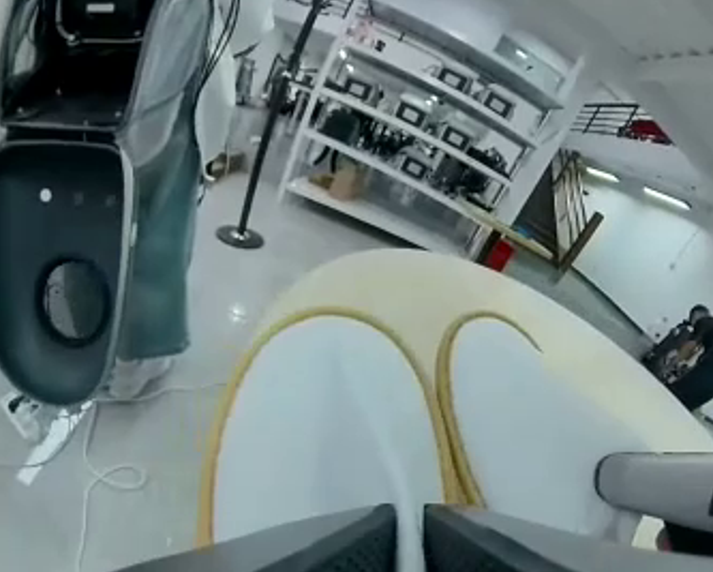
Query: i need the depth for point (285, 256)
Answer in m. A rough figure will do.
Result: 2.18 m.
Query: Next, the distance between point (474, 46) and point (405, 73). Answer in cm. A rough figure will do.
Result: 62 cm.
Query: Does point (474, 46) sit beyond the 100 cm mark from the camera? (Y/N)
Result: Y.
